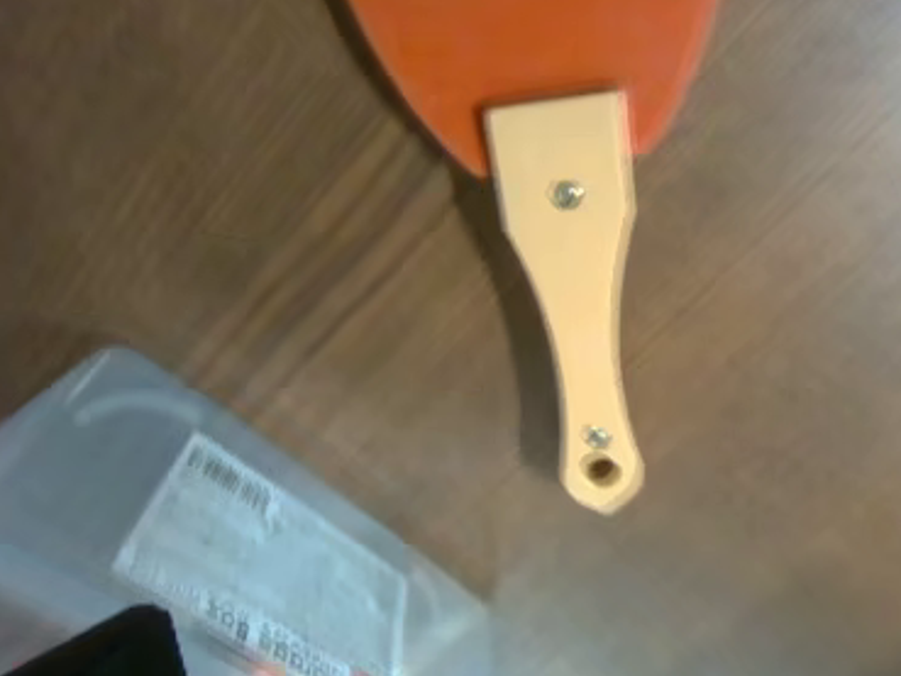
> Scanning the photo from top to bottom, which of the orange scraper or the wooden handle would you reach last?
the wooden handle
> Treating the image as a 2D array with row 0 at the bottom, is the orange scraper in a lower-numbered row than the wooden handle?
no
